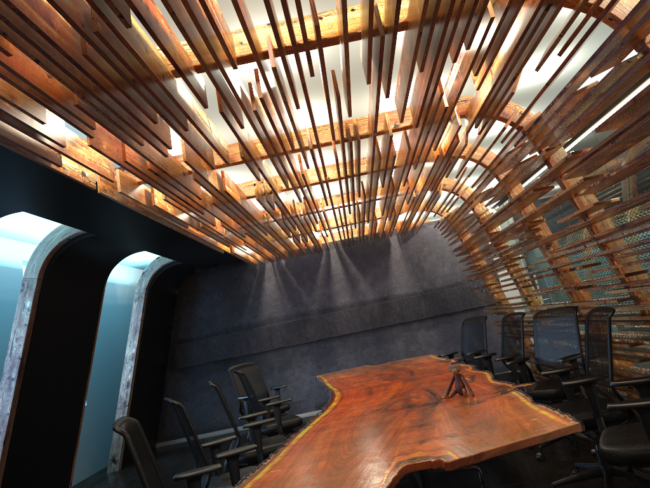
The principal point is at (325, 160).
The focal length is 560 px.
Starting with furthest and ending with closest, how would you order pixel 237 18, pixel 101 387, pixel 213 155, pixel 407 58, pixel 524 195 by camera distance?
pixel 101 387
pixel 524 195
pixel 213 155
pixel 237 18
pixel 407 58

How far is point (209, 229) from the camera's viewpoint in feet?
23.0

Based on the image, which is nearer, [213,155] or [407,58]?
[407,58]

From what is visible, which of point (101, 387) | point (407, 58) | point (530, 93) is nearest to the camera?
point (407, 58)

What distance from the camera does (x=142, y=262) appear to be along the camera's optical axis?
38.9 feet

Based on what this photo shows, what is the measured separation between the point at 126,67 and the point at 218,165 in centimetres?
242

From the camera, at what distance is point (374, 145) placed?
4920 mm

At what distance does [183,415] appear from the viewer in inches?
153

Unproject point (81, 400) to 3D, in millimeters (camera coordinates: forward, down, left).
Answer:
(7443, 3208, 3255)

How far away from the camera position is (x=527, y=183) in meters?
8.94

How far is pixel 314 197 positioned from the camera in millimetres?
6847

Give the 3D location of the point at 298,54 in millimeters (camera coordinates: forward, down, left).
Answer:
(3019, -571, 146)

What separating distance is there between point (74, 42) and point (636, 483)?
4.70m

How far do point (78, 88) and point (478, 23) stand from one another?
2.21 meters

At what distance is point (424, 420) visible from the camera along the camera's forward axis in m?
3.53

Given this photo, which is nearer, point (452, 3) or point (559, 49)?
point (452, 3)

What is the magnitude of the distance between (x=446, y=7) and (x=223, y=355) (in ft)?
30.8

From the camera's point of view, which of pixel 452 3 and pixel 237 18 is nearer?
pixel 452 3

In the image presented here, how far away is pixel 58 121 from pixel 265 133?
138cm

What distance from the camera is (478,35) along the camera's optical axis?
333 cm

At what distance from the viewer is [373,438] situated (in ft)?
10.9

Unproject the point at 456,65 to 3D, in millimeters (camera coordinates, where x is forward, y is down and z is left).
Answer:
(3960, -677, -937)

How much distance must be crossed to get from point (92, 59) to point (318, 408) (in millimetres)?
9284
